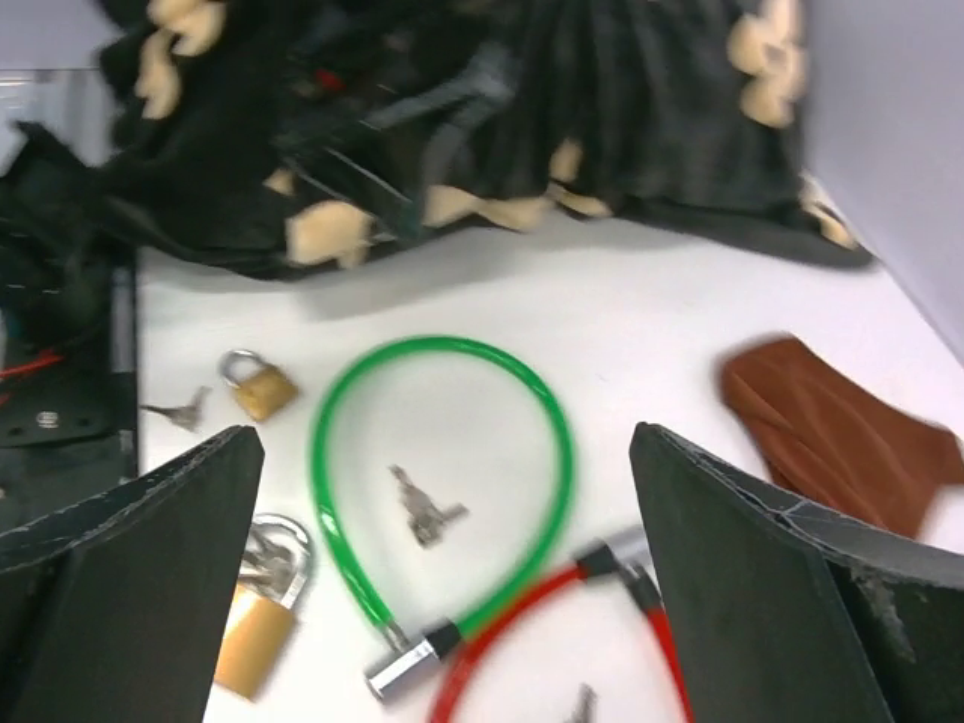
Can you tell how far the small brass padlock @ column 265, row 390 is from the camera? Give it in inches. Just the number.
18.0
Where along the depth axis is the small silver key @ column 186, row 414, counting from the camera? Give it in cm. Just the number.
45.2
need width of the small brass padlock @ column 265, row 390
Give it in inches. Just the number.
1.4
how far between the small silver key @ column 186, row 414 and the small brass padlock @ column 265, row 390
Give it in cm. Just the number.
5.7
